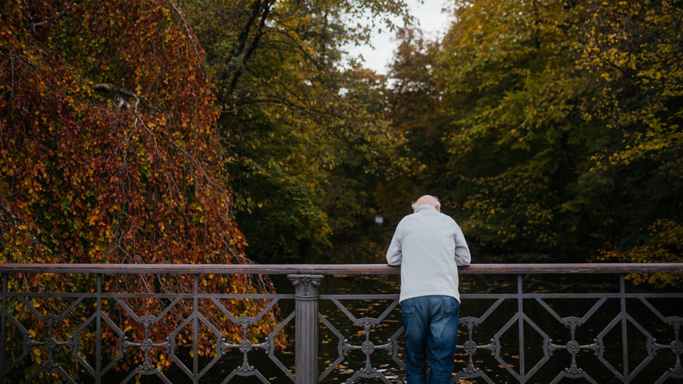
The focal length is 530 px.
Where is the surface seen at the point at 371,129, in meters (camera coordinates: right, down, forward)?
(0.68, -1.40, 11.98)

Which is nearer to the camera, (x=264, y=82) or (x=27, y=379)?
(x=27, y=379)

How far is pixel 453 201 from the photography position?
24097mm

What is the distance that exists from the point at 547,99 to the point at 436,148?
13.4 m

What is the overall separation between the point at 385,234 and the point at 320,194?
2190 centimetres

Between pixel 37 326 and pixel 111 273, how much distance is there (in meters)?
0.87

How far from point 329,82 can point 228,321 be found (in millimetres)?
7755

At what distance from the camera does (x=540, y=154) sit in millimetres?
18209

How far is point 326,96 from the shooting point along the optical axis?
12.4 m

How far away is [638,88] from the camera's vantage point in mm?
12108

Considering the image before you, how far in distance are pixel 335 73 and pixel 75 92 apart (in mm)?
7816

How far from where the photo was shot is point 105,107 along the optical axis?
17.6ft

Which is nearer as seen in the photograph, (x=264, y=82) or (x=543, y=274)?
(x=264, y=82)

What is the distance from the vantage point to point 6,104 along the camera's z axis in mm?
4752

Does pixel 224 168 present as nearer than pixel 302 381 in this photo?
No

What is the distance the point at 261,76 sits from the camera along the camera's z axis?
565 inches

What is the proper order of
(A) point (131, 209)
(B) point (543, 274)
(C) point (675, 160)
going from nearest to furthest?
(A) point (131, 209) < (C) point (675, 160) < (B) point (543, 274)

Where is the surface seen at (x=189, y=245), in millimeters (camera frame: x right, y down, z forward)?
(-1679, 587, 5889)

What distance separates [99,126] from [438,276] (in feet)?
11.9

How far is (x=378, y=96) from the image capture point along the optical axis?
30.8 metres

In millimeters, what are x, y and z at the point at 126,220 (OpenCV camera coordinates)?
(-2072, 273, 5159)

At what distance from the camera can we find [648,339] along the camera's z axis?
3.56 meters

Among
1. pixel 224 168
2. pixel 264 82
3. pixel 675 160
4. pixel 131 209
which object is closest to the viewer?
pixel 131 209
